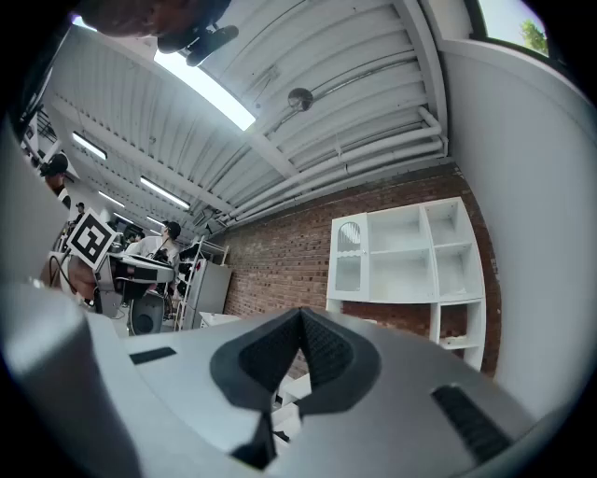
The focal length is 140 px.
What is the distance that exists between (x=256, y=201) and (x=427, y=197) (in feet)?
7.235

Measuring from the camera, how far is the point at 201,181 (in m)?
2.422

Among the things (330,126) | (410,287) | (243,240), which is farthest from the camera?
(243,240)

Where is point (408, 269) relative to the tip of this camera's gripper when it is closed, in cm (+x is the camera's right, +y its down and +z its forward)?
(81.7, 17.9, 79.9)

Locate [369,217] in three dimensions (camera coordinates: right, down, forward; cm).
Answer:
(55.2, -16.6, 106.0)

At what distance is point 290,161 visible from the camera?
6.159ft

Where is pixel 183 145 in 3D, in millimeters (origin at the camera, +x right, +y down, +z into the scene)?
(-1897, -1509, 1629)

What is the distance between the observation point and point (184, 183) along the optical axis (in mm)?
2330

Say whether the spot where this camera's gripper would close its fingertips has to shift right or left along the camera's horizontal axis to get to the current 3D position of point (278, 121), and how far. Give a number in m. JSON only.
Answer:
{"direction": "left", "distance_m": 0.251}

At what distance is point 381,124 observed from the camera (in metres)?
1.164

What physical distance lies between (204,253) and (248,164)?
2720 millimetres

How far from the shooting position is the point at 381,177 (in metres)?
1.429

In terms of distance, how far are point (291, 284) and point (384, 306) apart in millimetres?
1022

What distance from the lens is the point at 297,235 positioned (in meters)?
1.886

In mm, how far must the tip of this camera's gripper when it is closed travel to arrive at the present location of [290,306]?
1577

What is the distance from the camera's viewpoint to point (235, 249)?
9.481ft

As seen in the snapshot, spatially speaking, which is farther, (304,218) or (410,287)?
(304,218)

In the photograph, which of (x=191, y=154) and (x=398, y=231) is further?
(x=191, y=154)

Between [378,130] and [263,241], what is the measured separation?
224.2cm

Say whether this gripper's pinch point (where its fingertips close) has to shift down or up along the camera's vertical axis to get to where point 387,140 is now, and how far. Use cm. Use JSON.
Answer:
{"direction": "up", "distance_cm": 92.6}

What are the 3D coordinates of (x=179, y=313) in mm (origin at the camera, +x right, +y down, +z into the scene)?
(-2410, 1482, 2091)

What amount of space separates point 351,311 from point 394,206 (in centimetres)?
106.0

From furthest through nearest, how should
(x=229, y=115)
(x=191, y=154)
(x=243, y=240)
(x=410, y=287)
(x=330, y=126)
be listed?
(x=243, y=240), (x=191, y=154), (x=330, y=126), (x=229, y=115), (x=410, y=287)

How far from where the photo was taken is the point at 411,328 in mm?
771

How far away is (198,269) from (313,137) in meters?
2.807

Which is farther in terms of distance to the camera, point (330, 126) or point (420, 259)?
point (330, 126)

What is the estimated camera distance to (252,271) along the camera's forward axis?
2.211 metres
